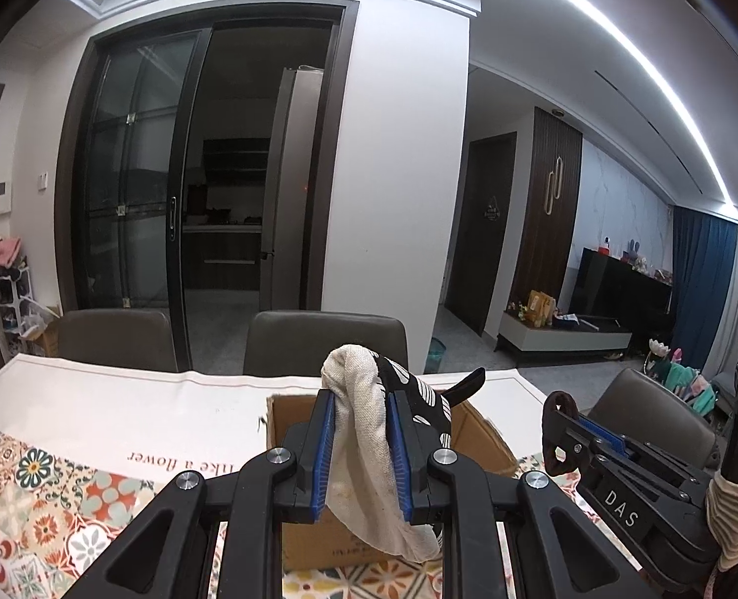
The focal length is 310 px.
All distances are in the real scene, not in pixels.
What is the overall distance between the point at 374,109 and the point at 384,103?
0.056 metres

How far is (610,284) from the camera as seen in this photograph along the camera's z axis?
2584 mm

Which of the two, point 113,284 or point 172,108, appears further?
point 113,284

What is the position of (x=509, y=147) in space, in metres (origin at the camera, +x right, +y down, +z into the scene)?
(1.374, -1.521, 2.497)

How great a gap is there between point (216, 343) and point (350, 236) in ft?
4.865

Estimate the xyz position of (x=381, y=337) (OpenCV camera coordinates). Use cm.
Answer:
(2.9, 8.7, 70.1)

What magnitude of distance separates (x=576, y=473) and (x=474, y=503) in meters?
0.551

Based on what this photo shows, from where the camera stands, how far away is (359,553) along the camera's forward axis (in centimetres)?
22.6

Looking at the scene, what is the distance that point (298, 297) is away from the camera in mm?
1533

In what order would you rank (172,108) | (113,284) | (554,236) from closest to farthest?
1. (172,108)
2. (113,284)
3. (554,236)

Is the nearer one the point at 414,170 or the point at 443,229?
the point at 414,170

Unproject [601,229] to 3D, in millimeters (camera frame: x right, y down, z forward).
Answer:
(2521, -814, 2533)

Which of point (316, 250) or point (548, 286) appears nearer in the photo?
point (316, 250)

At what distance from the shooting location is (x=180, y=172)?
1162 mm

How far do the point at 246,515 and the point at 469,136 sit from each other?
3.934 metres

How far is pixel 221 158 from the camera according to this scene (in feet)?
9.503

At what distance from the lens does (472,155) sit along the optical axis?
3201 millimetres

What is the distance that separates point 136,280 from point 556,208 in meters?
3.219

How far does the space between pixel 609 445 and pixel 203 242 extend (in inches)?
139.18

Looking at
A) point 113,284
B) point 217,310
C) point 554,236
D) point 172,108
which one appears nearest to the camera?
point 172,108

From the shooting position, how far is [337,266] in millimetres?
1380

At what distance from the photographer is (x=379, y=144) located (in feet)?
4.072

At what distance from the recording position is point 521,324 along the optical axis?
2.274 metres
